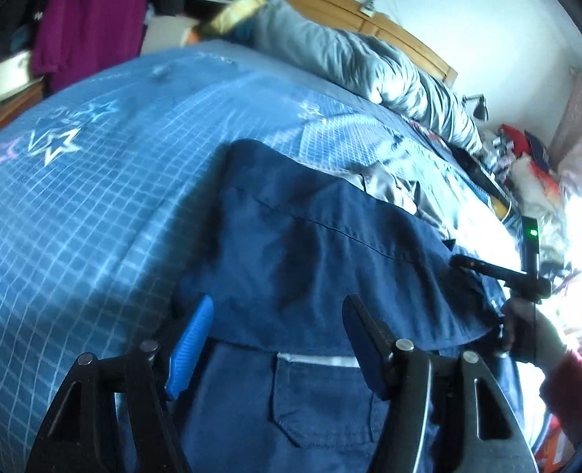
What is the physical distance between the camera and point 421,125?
3.749ft

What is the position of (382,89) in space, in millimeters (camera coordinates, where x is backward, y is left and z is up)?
(-920, -434, 678)

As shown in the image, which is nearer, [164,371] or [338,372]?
[164,371]

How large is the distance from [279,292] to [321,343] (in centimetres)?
4.9

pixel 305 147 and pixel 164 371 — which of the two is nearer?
pixel 164 371

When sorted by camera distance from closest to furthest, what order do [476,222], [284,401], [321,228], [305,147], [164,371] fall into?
[164,371]
[284,401]
[321,228]
[305,147]
[476,222]

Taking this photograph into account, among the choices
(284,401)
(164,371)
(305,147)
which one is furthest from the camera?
(305,147)

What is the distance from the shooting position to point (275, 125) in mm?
370

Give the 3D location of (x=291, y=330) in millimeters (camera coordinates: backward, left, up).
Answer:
(-161, -1, -65)

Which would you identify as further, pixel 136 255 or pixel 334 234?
pixel 334 234

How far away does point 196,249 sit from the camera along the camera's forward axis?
0.18 meters

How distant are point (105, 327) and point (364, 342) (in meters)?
0.15

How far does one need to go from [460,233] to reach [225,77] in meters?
0.65

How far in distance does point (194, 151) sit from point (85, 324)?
21.5cm

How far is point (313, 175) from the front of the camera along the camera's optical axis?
28.2cm

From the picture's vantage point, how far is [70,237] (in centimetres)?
13.3

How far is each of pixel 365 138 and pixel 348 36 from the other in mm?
812

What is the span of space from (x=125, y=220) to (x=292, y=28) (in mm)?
1150

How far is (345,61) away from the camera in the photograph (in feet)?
2.77

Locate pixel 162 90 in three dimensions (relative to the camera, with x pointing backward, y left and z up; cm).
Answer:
(-32.1, 21.9, 25.5)

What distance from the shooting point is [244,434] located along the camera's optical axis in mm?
112

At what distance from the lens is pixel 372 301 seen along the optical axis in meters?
0.20

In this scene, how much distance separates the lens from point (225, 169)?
0.808ft
